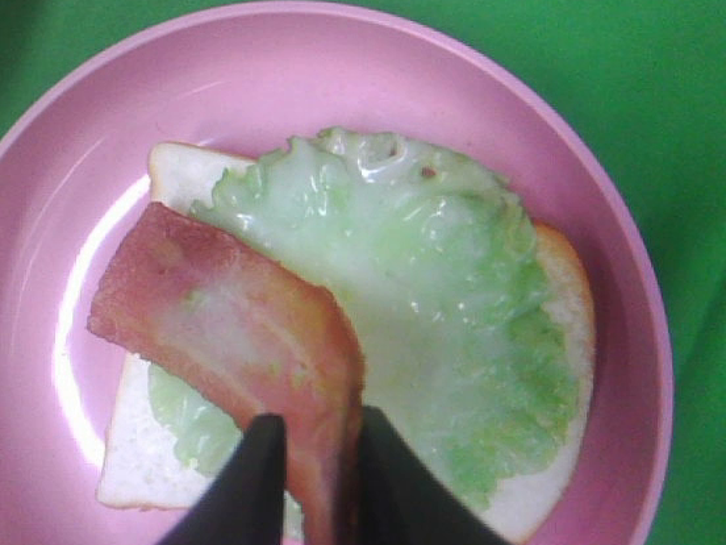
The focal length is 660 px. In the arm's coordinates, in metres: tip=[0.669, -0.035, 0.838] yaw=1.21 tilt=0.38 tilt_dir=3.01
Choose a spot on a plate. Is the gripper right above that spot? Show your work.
Plate: pixel (17, 385)
Where the gripper would land: (306, 459)
Offset right in the image ≈ -0.097 m
Offset up in the image ≈ 0.001 m
Image right, in the arm's axes = (cos(yaw), sin(yaw)) = (cos(1.21), sin(1.21)) = (0.353, 0.936)
Image up, in the arm's axes = (-sin(yaw), cos(yaw)) = (-0.936, 0.353)
Move = offset right × image right + offset up × image up = -0.097 × (0.353, 0.936) + 0.001 × (-0.936, 0.353) = (-0.035, -0.090) m
Target = tip + move = (0.669, -0.035) + (-0.035, -0.090) = (0.634, -0.125) m
Length of the move = √((-0.035)² + (-0.090)²) = 0.097 m
Lined up (within 0.02 m)? 0.097 ≥ 0.02, so no
